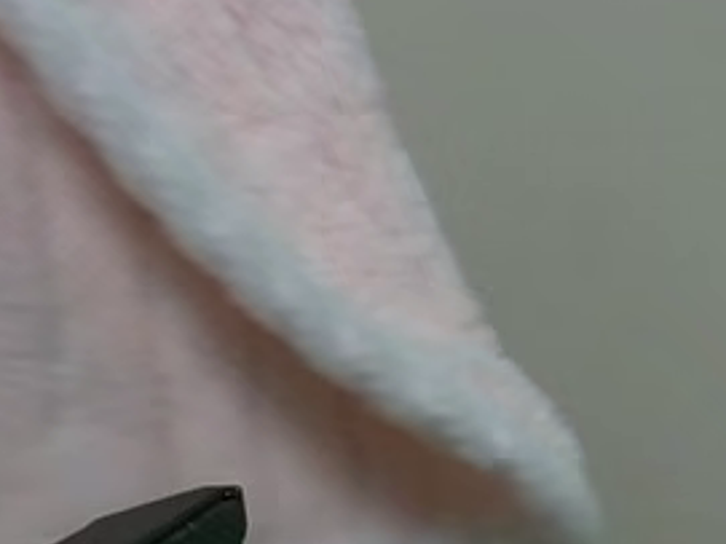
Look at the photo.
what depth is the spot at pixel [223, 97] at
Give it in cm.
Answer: 13.2cm.
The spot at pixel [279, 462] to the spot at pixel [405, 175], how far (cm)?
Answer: 4.2cm.
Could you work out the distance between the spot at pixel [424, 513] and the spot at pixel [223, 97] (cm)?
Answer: 5.6cm.
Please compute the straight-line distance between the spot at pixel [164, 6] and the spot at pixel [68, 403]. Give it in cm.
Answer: 4.9cm.
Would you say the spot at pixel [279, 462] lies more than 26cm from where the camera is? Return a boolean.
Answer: False
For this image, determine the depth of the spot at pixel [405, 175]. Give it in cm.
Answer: 14.3cm.
